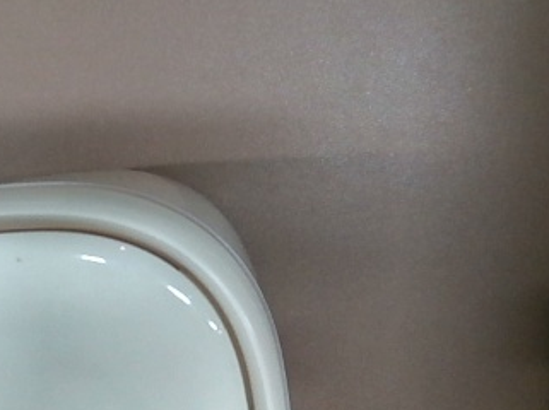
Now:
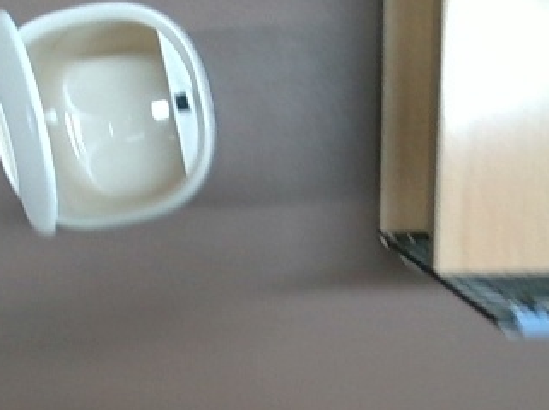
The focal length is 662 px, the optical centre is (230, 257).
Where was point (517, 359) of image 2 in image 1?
out of view
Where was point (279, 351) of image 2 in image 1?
out of view
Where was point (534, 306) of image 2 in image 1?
out of view
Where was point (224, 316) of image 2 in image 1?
out of view
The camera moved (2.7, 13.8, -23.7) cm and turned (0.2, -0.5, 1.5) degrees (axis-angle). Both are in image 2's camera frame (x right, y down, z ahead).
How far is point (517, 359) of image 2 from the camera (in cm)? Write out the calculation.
In image 1: out of view, so can't triangulate
Depth ≈ 56.8 cm
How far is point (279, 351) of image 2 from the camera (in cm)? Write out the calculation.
In image 1: out of view, so can't triangulate
Depth ≈ 56.8 cm
